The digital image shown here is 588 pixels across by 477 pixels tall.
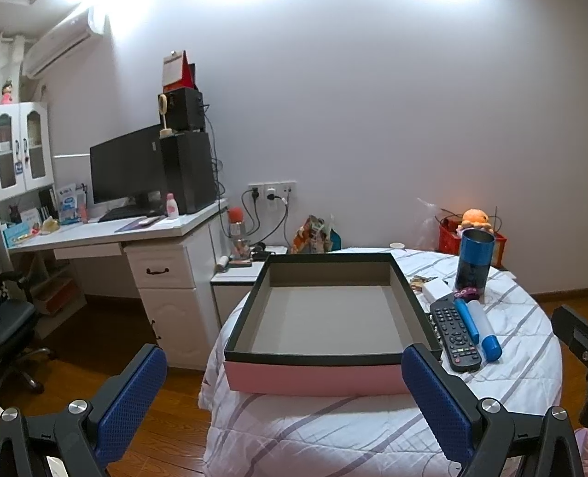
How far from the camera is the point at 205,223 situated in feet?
4.00

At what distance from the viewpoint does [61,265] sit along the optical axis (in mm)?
1726

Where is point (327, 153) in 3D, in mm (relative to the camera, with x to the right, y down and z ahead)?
(167, -422, 1357)

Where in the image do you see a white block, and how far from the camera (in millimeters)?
[434,289], 439 millimeters

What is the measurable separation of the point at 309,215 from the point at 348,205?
20.5 cm

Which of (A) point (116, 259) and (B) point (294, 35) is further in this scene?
(A) point (116, 259)

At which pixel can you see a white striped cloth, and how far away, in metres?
(334,435), 0.222 metres

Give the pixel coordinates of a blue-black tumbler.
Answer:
(474,263)

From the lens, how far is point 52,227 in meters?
1.37

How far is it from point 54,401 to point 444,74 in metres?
2.63

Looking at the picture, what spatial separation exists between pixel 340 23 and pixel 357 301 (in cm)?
140.1

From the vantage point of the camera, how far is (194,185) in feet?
3.93

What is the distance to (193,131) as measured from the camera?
1188mm

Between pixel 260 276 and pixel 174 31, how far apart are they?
5.284 feet

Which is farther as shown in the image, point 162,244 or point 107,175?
point 107,175

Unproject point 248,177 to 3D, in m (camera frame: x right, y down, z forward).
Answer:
(-0.235, -0.319, 1.448)

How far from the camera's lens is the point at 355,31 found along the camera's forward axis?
114.1 centimetres

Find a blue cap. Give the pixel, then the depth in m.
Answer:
(491,348), 0.280 m

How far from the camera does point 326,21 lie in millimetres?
1142

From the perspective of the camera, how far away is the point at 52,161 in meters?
1.54

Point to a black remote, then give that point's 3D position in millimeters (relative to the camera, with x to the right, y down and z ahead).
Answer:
(457, 332), at (230, 125, 334)

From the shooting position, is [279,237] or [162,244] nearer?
[162,244]
